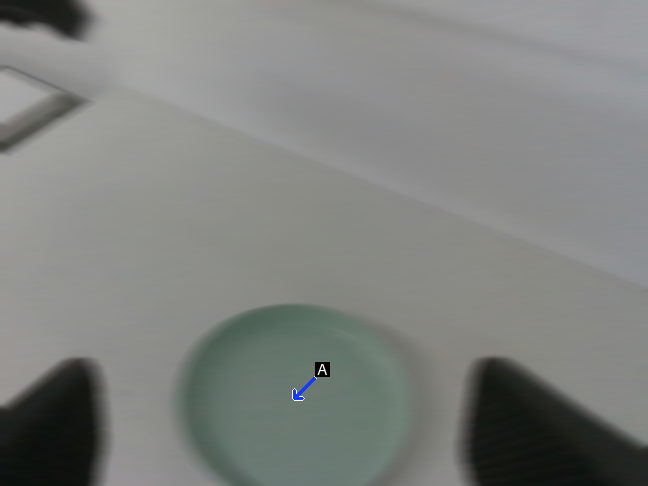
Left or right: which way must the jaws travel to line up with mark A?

right

